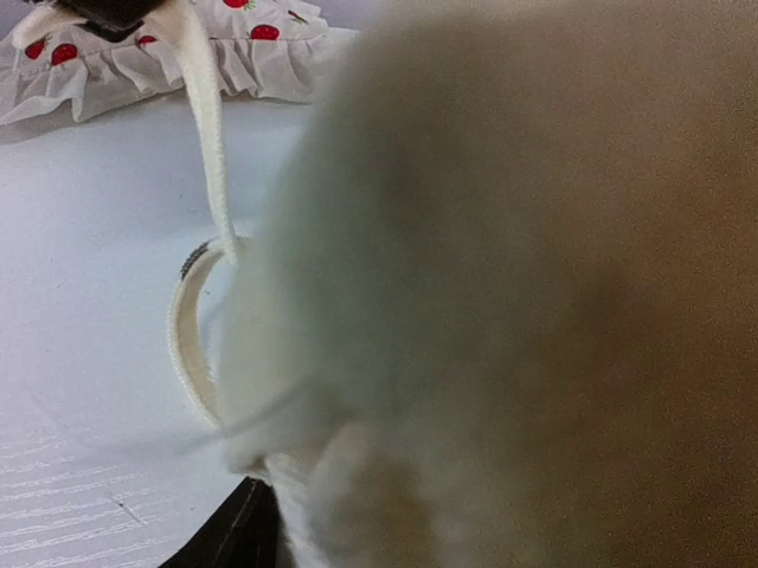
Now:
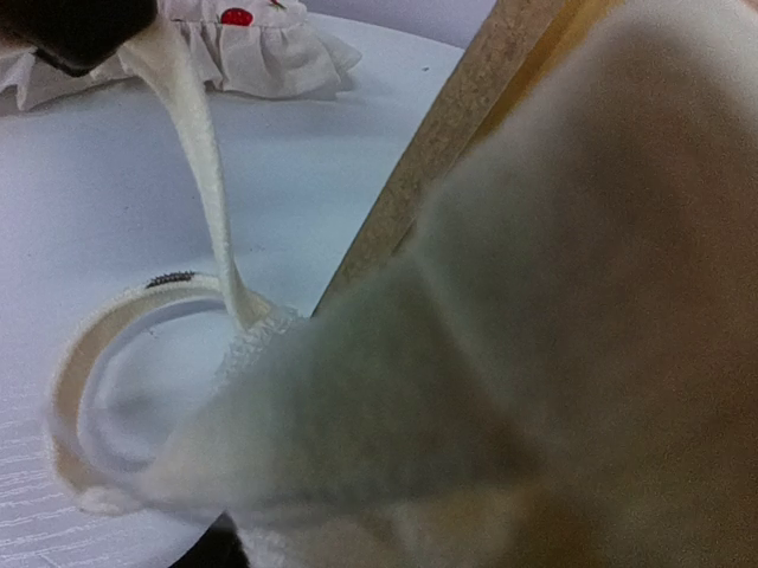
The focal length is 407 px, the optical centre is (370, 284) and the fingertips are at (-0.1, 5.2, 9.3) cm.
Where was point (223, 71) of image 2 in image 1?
[257, 80]
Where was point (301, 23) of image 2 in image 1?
[323, 34]
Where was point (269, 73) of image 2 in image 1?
[299, 80]
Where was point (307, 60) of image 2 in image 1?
[332, 67]
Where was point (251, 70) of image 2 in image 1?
[283, 78]
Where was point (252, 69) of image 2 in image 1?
[283, 77]
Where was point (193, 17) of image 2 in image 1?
[226, 35]
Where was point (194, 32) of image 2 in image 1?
[228, 48]
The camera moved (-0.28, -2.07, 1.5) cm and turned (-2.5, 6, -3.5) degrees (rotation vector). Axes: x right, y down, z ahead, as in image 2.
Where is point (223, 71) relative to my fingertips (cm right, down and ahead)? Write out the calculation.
Same point in image 1: (257, 80)
Lens distortion: too large to triangulate
Estimated depth ≈ 18.3 cm
Right of the camera ≈ -7.7 cm
Down from the camera ≈ -11.1 cm
From the fingertips = (right, down, depth) − fingertips = (-7.7, -11.1, 18.3) − (-0.1, 5.2, 9.3) = (-7.6, -16.3, 9.0) cm
Between the fingers? no
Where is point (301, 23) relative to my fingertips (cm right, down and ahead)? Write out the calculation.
Same point in image 1: (323, 34)
Lens distortion: large, but it mostly cancels out here
Corrected for the turn = (323, 34) rotated by (2.5, -6, 3.5) degrees = (294, 1)
Shift in y = 1 − 23 = -22 px
Pixels from centre = 1 − 284 = -283 px
Depth = (focal length × move down − pixels from centre × move ahead) ÷ shift = (407 × (-2.07) − (-283) × 1.5) ÷ (-22) = (-842.49 − (-424.5)) ÷ (-22) = -417.99 ÷ (-22) = 19.0 cm
Right of the camera ≈ -3.8 cm
Down from the camera ≈ -14.4 cm
From the fingertips = (right, down, depth) − fingertips = (-3.8, -14.4, 19.0) − (-0.1, 5.2, 9.3) = (-3.7, -19.6, 9.7) cm
Between the fingers? no
